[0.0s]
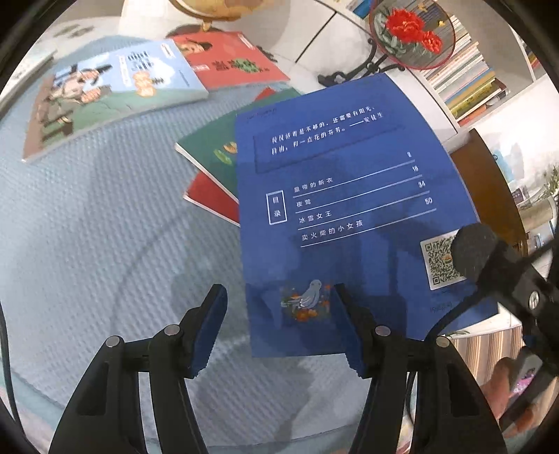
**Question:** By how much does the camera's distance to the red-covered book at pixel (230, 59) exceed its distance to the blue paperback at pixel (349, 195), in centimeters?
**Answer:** about 11.6 cm

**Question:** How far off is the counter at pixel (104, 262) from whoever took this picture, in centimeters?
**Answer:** about 10.9 cm

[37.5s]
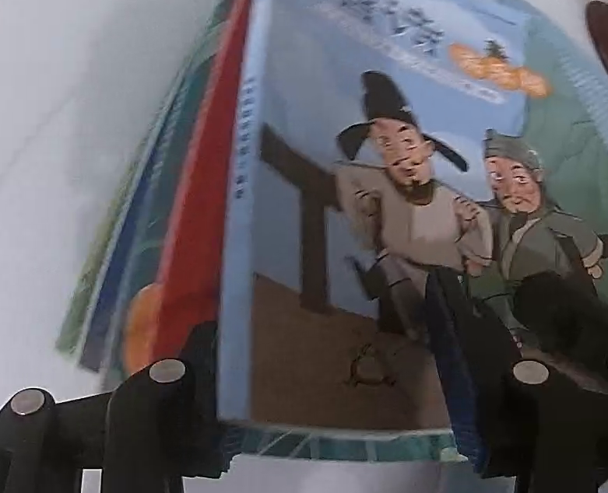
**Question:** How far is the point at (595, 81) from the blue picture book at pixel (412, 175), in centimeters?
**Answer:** about 31.8 cm

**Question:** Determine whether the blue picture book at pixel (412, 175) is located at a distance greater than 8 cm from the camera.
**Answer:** yes

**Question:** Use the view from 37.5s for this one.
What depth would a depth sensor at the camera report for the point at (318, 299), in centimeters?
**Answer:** about 11.1 cm

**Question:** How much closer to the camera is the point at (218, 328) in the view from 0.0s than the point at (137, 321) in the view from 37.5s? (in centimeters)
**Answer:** 3.8 cm

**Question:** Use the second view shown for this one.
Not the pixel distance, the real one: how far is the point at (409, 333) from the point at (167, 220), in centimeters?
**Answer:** about 7.7 cm

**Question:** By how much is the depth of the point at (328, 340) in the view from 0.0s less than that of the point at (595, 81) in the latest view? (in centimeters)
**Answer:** 23.3 cm

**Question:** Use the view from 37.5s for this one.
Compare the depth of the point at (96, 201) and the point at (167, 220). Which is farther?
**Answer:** the point at (96, 201)

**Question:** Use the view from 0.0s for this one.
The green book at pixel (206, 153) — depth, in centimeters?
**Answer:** about 16.7 cm

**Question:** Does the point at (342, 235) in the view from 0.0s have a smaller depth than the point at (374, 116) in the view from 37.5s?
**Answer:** yes

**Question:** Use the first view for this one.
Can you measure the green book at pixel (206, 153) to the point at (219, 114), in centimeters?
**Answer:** about 6.3 cm

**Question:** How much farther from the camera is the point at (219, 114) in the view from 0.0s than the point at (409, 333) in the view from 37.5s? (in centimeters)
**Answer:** 7.5 cm

